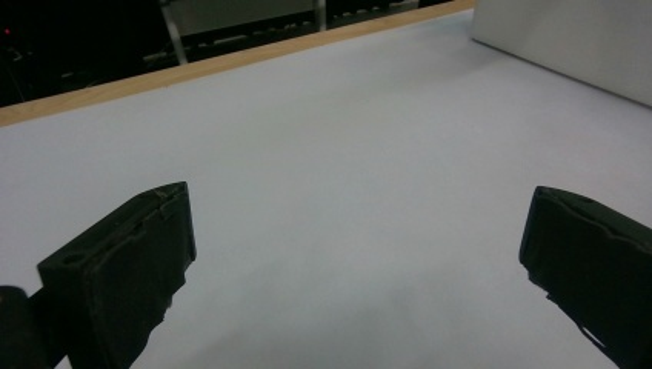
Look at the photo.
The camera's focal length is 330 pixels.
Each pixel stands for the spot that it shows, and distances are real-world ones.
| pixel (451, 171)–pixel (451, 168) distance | 0.004 meters |
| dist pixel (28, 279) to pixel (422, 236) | 0.235 meters |
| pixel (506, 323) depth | 0.168 meters |
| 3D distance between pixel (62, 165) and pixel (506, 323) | 0.333 meters |
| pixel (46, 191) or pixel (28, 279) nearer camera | Pixel (28, 279) |
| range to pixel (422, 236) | 0.210 meters |
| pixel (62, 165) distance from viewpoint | 0.269 meters |
